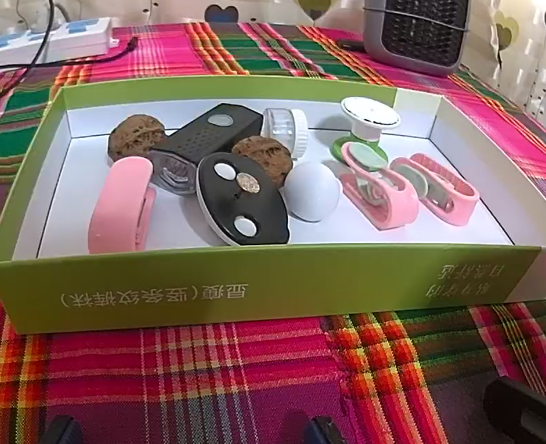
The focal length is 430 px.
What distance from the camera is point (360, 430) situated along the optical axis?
12.0 centimetres

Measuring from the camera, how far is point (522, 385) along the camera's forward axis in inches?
4.67

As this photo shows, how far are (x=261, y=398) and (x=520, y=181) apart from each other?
0.179m

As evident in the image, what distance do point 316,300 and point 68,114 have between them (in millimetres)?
176

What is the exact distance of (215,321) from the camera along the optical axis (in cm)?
14.1

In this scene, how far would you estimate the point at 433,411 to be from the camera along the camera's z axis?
12.8 cm

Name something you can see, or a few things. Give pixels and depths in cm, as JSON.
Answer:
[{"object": "black bar", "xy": [211, 136], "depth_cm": 19.9}, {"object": "white ball", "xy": [313, 189], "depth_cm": 18.2}, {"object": "shallow green box", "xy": [263, 288], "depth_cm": 13.5}, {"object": "black oval disc", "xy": [242, 198], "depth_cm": 16.9}, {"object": "grey heater", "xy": [419, 11], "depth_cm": 39.5}]

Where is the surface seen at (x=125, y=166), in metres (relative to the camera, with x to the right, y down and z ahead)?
(-0.059, -0.024, 0.168)

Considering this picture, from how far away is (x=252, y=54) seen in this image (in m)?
0.395

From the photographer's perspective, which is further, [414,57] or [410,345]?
[414,57]

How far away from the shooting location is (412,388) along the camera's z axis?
134 millimetres

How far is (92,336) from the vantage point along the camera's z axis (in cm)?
13.1

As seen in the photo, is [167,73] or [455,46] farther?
[455,46]

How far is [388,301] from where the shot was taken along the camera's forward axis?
6.03 inches

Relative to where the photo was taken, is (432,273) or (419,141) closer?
(432,273)

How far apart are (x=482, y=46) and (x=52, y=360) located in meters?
0.708

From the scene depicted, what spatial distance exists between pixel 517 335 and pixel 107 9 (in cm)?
54.2

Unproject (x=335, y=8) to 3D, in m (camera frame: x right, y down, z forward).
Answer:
(0.099, -0.303, 0.547)
